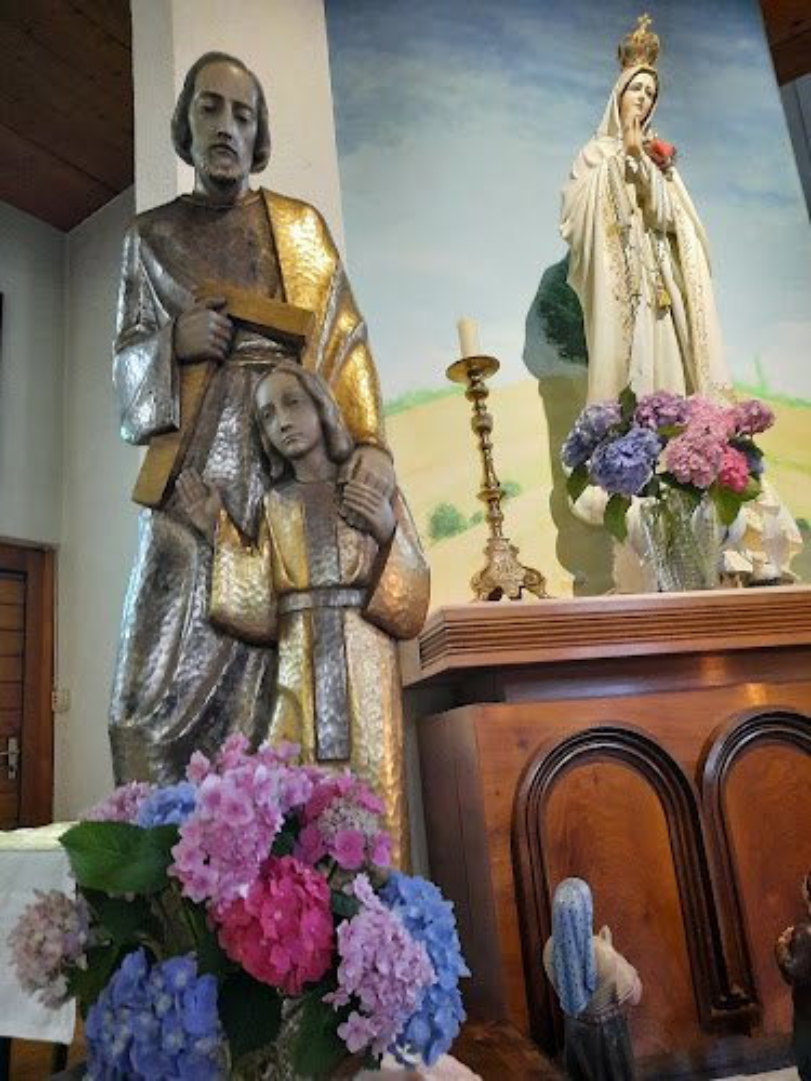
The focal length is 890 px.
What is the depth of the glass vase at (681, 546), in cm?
149.7
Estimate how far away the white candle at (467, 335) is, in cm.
184.7
